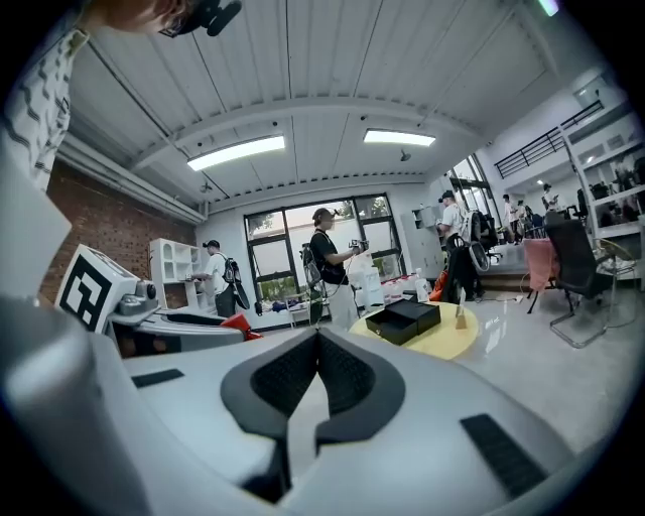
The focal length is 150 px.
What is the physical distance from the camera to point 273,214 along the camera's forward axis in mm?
3372

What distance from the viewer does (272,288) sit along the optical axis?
10.618ft

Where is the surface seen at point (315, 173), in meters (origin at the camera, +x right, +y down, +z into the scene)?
(-0.129, -1.647, 2.854)

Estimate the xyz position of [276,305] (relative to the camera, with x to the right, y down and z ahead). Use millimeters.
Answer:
(-926, 1022, 2940)

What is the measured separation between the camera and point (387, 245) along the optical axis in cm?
353.9

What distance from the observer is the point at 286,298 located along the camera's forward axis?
8.748 ft

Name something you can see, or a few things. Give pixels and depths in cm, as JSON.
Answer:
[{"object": "black box", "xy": [404, 320], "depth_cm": 62.5}]

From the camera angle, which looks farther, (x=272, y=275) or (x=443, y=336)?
(x=272, y=275)

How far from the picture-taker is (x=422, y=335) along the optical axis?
509 mm

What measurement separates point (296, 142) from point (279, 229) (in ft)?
6.167

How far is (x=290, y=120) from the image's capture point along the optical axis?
4.934 ft

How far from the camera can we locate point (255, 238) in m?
3.302

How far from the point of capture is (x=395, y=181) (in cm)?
333.1

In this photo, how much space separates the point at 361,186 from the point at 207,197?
11.289ft

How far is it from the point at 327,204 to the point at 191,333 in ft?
11.967

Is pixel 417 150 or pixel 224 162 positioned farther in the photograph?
pixel 417 150

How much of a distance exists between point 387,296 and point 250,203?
3390 mm

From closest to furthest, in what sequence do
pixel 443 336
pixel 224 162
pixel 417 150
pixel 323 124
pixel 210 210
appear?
pixel 443 336
pixel 323 124
pixel 224 162
pixel 417 150
pixel 210 210
